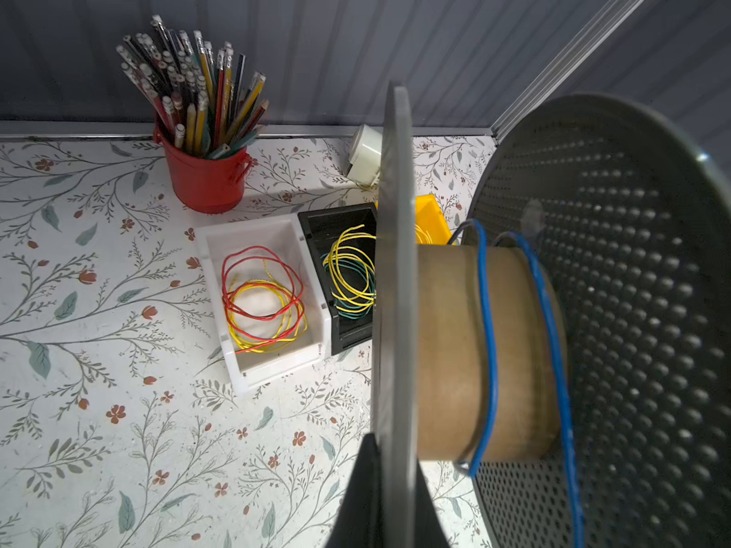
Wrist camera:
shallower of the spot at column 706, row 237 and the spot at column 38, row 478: the spot at column 706, row 237
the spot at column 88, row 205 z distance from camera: 403 millimetres
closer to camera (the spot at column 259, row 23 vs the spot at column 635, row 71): the spot at column 259, row 23
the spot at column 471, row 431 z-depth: 97 millimetres
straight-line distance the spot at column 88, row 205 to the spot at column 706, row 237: 541 millimetres
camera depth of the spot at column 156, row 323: 388 millimetres
